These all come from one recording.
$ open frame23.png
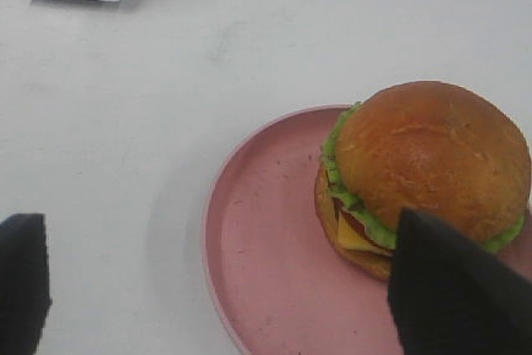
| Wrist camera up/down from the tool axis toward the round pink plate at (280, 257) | Down. |
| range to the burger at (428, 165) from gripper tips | 224 mm. |
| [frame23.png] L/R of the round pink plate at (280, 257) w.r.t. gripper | Right. |
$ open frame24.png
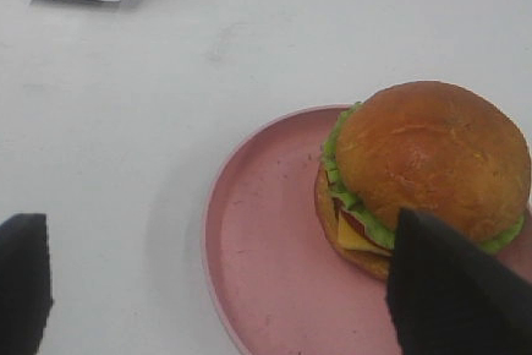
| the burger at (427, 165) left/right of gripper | Right. |
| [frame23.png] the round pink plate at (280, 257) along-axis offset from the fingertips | 221 mm. |
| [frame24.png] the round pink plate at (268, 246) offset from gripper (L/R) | Right: 36 mm. |
